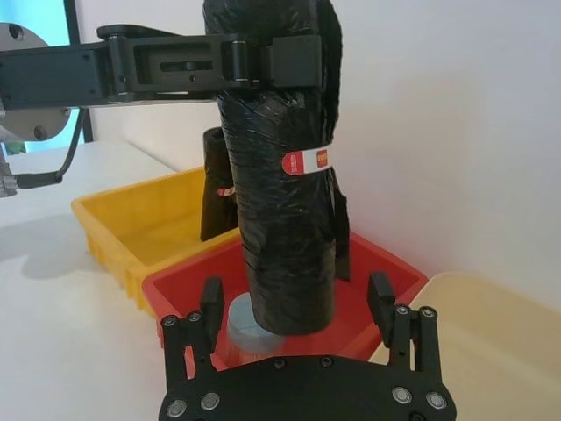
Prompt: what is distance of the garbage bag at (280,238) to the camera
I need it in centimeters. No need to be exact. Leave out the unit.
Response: 16

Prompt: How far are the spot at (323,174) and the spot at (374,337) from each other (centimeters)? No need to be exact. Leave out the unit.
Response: 19

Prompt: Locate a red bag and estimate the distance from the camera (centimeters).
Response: no red bag visible

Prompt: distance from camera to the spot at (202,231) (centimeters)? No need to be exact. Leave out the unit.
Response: 47

